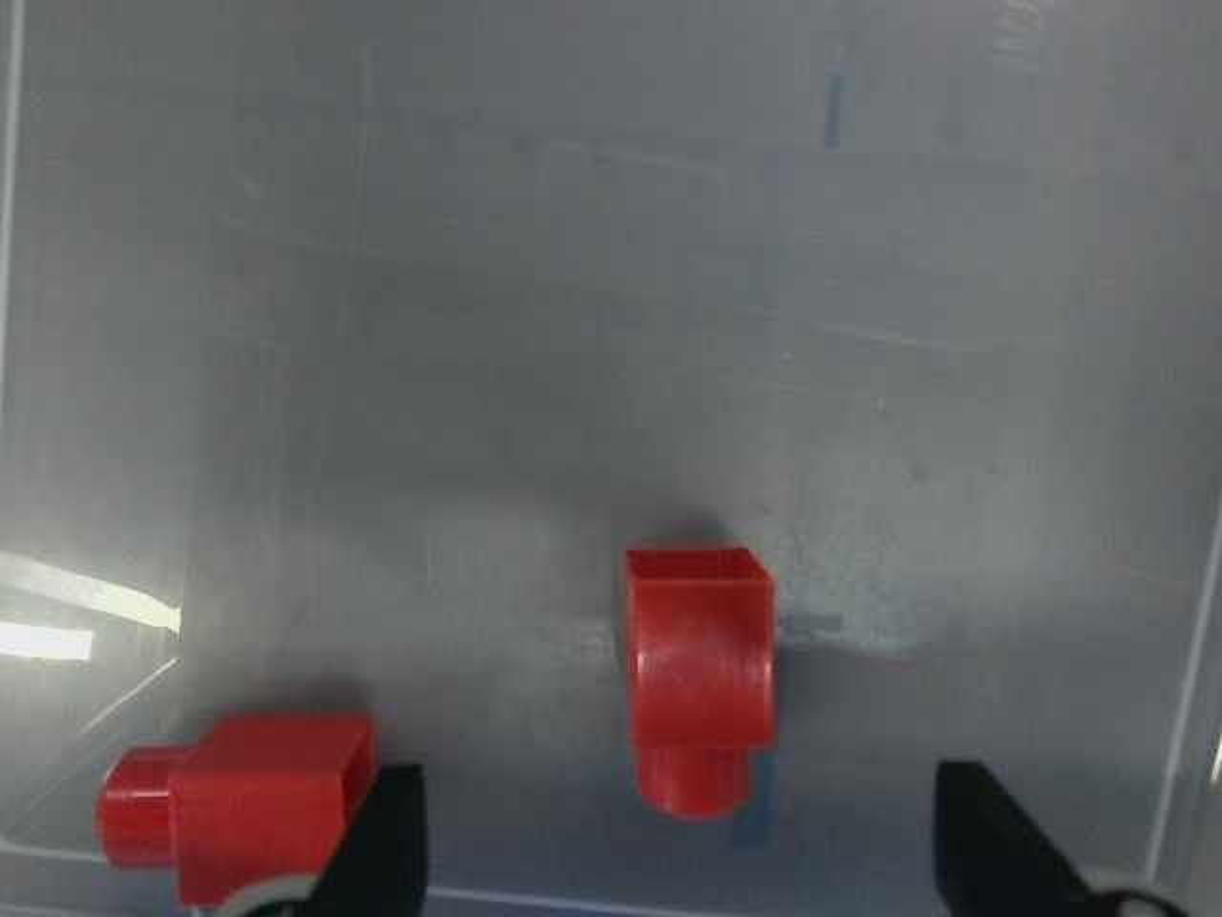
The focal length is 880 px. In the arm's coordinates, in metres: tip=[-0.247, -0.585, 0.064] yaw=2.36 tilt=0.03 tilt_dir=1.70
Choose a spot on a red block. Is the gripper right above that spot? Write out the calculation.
Red block: pixel (699, 696)
Spot straight below the gripper: (671, 716)
Offset right in the picture ~ 0.006 m
Offset up in the picture ~ 0.004 m
Picture right, in the arm's axes = (cos(yaw), sin(yaw)) = (cos(2.36), sin(2.36)) = (-0.710, 0.704)
Picture up, in the arm's axes = (-sin(yaw), cos(yaw)) = (-0.704, -0.710)
Move = offset right * picture right + offset up * picture up = 0.006 * (-0.710, 0.704) + 0.004 * (-0.704, -0.710) = (-0.007, 0.001) m
New position = tip + move = (-0.247, -0.585) + (-0.007, 0.001) = (-0.254, -0.584) m
Length of the move = sqrt((-0.007)**2 + 0.001**2) = 0.007 m
Lined up (within 0.02 m)? 0.007 < 0.02, so yes
